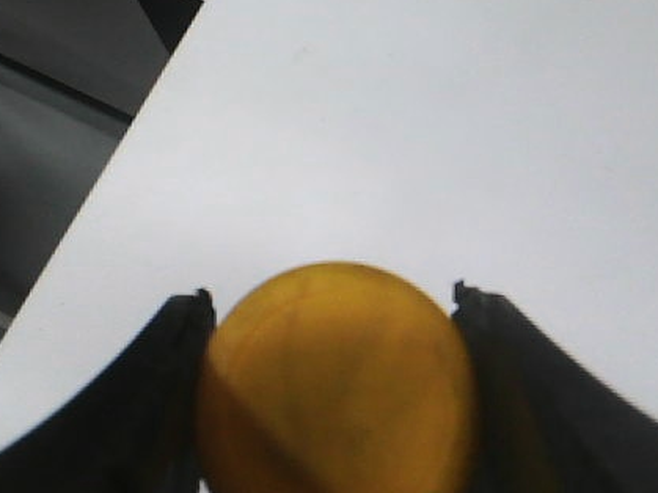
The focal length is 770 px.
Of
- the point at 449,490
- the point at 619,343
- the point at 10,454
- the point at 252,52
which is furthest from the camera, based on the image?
the point at 252,52

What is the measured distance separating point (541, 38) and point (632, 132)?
0.035 meters

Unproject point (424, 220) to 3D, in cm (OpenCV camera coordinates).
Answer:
(2.4, -0.7, 19.7)

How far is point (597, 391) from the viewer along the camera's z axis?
89mm

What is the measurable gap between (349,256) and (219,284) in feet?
0.111

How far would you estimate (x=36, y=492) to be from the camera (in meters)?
0.071

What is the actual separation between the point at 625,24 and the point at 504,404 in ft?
0.473

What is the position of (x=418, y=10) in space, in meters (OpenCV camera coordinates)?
(0.025, -0.066, 0.209)

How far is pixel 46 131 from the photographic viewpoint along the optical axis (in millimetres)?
995

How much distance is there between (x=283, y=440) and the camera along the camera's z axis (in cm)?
10.0

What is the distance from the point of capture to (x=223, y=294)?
19.6cm

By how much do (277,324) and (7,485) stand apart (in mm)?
41

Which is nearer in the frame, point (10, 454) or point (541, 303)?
point (10, 454)

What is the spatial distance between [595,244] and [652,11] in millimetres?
67

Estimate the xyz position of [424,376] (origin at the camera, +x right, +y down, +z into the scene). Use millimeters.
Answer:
(12, 17, 102)

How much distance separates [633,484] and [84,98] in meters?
1.021

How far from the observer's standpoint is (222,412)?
10.2cm

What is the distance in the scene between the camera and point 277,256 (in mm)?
197

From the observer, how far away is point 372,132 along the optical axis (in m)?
0.203

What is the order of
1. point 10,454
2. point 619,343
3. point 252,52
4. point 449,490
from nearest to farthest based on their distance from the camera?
point 10,454 → point 449,490 → point 619,343 → point 252,52

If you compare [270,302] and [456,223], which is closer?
[270,302]

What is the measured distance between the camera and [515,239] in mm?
194

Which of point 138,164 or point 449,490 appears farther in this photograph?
point 138,164
